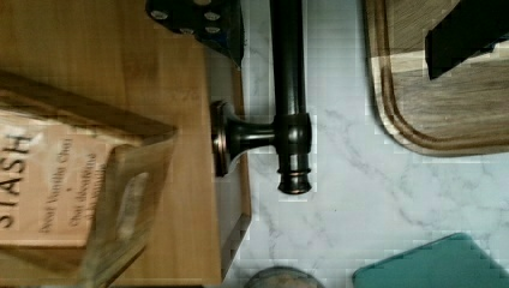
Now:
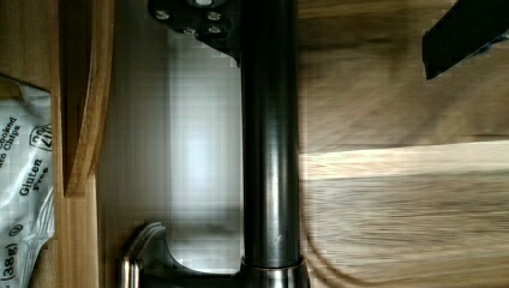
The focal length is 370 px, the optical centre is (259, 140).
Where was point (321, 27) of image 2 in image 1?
out of view
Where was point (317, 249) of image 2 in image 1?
[403, 118]
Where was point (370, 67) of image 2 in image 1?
out of view
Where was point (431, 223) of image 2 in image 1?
[483, 96]
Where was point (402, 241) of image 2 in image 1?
[463, 110]
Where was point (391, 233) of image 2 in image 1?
[455, 105]
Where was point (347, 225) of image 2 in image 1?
[424, 101]
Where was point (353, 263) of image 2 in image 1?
[428, 126]
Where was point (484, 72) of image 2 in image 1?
out of view
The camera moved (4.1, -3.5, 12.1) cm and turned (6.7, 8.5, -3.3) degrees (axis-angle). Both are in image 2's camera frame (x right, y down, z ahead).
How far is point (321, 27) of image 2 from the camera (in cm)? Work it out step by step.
In image 1: out of view, so can't triangulate
Depth ≈ 19.9 cm
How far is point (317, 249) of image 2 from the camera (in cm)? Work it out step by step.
In image 1: (403, 118)
Lens distortion: small
Without the rotation = (403, 118) rotated by (-6.7, -8.5, 3.3) degrees = (343, 168)
Parallax in y = 168 - 249 = -81 px
Pixels from centre = 168 - 140 = 28 px
Depth = (focal length · move down - pixels from centre · move ahead) / parallax = (370 · (-3.5) - 28 · 12.1) / (-81) = (-1295 - 338.8) / (-81) = -1633.8 / (-81) = 20.2 cm
